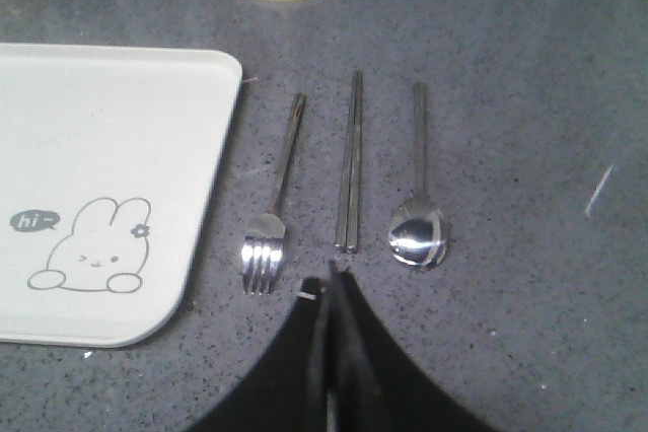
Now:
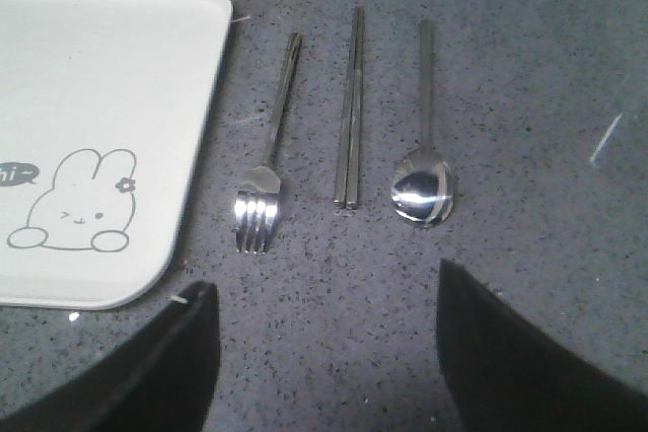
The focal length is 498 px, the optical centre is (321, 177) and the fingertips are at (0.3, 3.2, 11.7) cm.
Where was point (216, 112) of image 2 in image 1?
[226, 164]
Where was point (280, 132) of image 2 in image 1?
[284, 183]
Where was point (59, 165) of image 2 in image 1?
[78, 213]
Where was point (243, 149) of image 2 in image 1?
[250, 198]
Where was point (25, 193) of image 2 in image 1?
[46, 238]
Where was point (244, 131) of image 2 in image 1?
[252, 181]
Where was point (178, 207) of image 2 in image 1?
[189, 251]
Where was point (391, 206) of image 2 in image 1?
[389, 250]
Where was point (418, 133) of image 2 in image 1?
[413, 183]
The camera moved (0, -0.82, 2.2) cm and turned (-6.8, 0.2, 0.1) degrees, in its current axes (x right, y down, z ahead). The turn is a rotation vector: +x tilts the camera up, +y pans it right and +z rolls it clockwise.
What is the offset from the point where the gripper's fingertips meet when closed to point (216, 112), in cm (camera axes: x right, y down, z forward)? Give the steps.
Match in image 1: (226, 164)
Lens distortion: small
Corrected for the turn = (226, 164) rotated by (6.8, -0.2, -0.1) degrees = (223, 105)
Shift in x = 223 - 216 = 7 px, too small to triangulate
Depth: about 33.6 cm
Right of the camera = (x - centre x) * depth / focal length = (216 - 321) * 33.6 / 498 = -7.1 cm
Down from the camera = (y - centre y) * depth / focal length = (112 - 177) * 33.6 / 498 = -4.4 cm
From the fingertips = (right, down, depth) - fingertips = (-7.1, -4.4, 33.6) - (0.3, 3.2, 11.7) = (-7.4, -7.6, 21.9) cm
Would closing now pinch that exact spot? no
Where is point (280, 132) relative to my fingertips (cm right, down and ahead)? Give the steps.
Match in image 1: (284, 183)
Lens distortion: small
Corrected for the turn = (284, 183) rotated by (6.8, -0.2, -0.1) degrees = (282, 124)
Shift in y = 124 - 132 = -8 px, too small to triangulate
Depth: about 32.5 cm
Right of the camera = (x - centre x) * depth / focal length = (280 - 321) * 32.5 / 498 = -2.7 cm
Down from the camera = (y - centre y) * depth / focal length = (132 - 177) * 32.5 / 498 = -2.9 cm
From the fingertips = (right, down, depth) - fingertips = (-2.7, -2.9, 32.5) - (0.3, 3.2, 11.7) = (-3.0, -6.1, 20.8) cm
Would closing now pinch that exact spot? no
